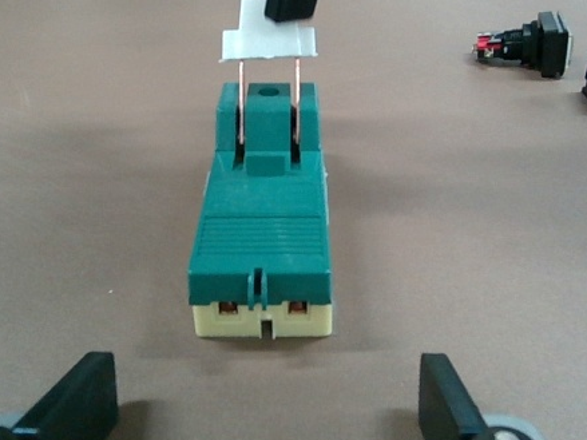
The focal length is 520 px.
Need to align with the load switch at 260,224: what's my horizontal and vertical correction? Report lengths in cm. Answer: Left: 0.3 cm and up: 5.0 cm.
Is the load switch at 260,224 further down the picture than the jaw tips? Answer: No.
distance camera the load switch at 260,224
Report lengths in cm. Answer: 16.9 cm.
